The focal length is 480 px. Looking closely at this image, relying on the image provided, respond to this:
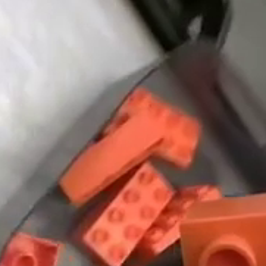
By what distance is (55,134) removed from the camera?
0.314 m

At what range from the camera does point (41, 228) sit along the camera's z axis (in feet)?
0.991

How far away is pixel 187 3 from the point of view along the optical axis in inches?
14.28

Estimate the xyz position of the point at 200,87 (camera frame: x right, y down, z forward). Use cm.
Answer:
(4.8, -3.2, 33.6)

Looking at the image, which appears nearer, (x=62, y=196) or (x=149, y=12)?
(x=62, y=196)

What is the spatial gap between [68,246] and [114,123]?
0.270 feet

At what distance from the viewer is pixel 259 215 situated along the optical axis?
7.8 cm

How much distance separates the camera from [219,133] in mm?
373

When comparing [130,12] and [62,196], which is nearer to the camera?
[62,196]

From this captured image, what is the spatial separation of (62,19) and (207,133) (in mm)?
136

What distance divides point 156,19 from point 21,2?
92 millimetres

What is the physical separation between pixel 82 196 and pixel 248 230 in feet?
0.684

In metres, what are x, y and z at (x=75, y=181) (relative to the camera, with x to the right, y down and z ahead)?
(-0.031, 0.028, 0.278)

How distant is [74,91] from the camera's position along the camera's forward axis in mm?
323

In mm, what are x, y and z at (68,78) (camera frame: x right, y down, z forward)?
(-39, -34, 322)

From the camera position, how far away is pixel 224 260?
0.255 feet

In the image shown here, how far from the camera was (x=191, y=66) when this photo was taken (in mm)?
315

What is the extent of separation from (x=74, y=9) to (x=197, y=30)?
0.091 m

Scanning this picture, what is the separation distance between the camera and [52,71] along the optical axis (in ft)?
1.040

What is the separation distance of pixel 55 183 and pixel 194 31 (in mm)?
154
